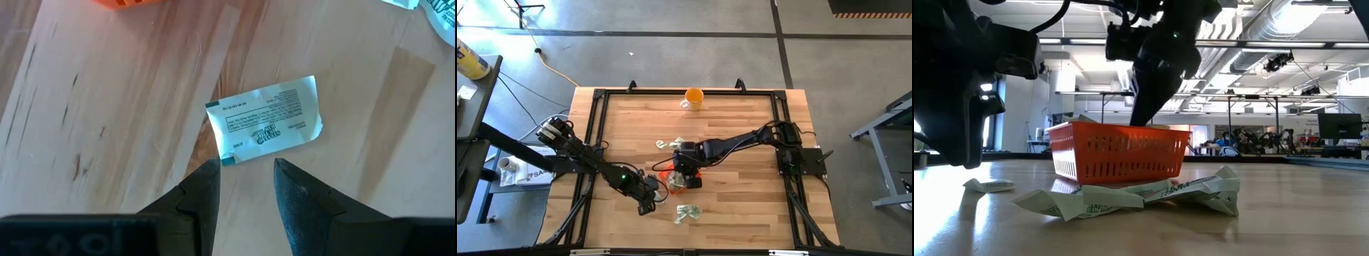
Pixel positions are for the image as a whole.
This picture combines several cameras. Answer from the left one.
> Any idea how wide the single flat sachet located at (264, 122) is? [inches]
1.4 inches
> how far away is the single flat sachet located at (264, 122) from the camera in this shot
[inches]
4.8 inches
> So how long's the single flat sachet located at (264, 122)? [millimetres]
60 millimetres
